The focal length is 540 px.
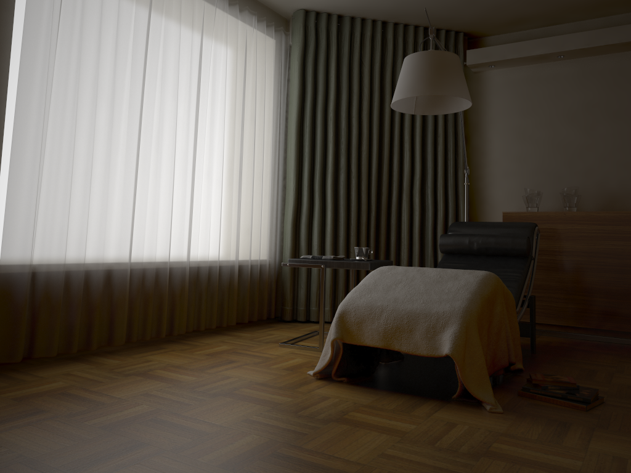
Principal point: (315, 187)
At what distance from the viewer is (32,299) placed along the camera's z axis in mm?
2594

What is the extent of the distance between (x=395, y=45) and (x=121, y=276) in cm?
291

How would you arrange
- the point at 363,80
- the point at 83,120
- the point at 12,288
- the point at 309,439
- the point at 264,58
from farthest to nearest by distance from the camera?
1. the point at 363,80
2. the point at 264,58
3. the point at 83,120
4. the point at 12,288
5. the point at 309,439

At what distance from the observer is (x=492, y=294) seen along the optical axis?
2461mm

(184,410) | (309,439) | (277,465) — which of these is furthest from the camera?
(184,410)

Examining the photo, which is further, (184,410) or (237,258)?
(237,258)

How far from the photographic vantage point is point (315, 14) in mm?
4382

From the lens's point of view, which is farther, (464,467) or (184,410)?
(184,410)

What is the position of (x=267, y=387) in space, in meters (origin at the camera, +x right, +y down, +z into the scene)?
(-0.21, 0.86, 2.33)

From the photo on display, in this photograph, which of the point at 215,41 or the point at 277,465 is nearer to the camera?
the point at 277,465

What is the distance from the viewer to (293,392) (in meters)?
2.27

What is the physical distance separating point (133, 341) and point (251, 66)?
208cm

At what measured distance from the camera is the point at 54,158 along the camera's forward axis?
8.74 feet

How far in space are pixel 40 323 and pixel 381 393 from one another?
1.62 metres

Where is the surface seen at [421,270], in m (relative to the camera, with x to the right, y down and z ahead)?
(0.52, 0.41, 2.68)

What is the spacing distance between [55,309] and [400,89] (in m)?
2.09

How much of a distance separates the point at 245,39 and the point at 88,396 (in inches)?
105

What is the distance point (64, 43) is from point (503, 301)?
2501mm

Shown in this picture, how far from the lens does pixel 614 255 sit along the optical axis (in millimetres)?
3746

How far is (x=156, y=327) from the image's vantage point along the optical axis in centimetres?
319

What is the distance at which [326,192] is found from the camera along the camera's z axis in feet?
14.1

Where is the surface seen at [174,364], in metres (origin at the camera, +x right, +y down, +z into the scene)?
(-0.70, 0.88, 2.70)

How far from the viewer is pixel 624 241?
3723 mm
